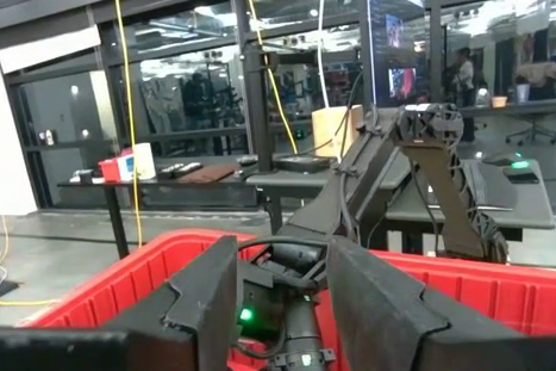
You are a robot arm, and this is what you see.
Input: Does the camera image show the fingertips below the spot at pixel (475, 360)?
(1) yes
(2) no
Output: 2
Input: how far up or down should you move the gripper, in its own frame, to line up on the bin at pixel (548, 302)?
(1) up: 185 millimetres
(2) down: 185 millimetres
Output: 2
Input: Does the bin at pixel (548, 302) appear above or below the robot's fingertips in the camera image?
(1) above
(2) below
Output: 2
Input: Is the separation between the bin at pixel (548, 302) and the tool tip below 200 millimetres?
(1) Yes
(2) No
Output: 2
